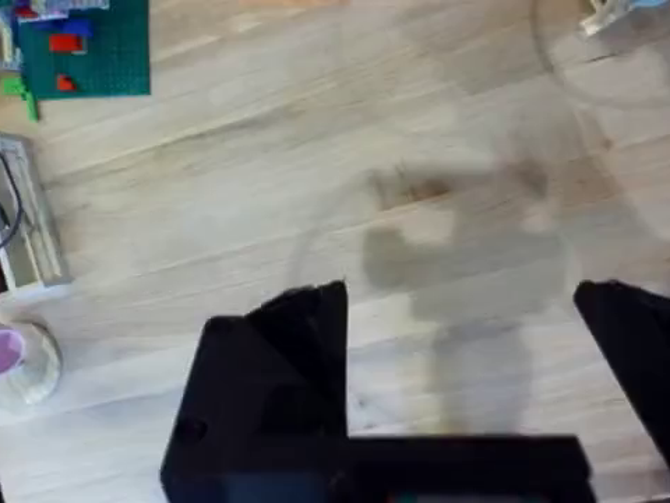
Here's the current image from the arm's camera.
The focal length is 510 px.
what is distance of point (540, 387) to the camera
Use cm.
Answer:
52.4 centimetres.
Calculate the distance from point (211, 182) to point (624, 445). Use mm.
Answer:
519 millimetres.
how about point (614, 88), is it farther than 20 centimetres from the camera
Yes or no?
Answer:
Yes.
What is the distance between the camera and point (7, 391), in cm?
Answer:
62.5 centimetres.
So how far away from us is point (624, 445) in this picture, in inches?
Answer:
20.1 inches.
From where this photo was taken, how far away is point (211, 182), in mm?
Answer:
577 millimetres.
